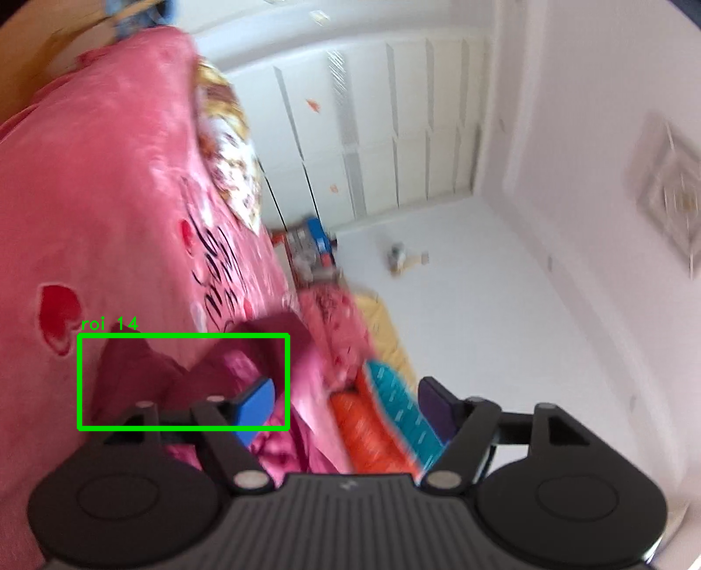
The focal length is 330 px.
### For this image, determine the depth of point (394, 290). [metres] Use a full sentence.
Point (394, 290) lies at roughly 2.59 metres from the camera.

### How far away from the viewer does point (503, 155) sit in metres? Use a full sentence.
The estimated depth of point (503, 155) from the camera is 2.48 metres.

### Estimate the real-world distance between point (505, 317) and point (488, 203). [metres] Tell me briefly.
Straight-line distance, point (505, 317) to point (488, 203): 1.32 metres.

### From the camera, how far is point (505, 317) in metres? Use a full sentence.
Along the camera's viewing axis, point (505, 317) is 2.35 metres out.

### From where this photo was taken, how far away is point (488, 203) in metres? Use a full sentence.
The depth of point (488, 203) is 2.99 metres.

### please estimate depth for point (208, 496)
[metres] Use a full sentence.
In this image, the depth of point (208, 496) is roughly 0.05 metres.

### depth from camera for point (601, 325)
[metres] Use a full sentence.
From the lens, point (601, 325) is about 1.98 metres away.

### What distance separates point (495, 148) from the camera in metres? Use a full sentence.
The depth of point (495, 148) is 2.53 metres.

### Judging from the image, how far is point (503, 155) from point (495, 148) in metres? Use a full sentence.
A straight line from point (503, 155) to point (495, 148) would be 0.11 metres long.

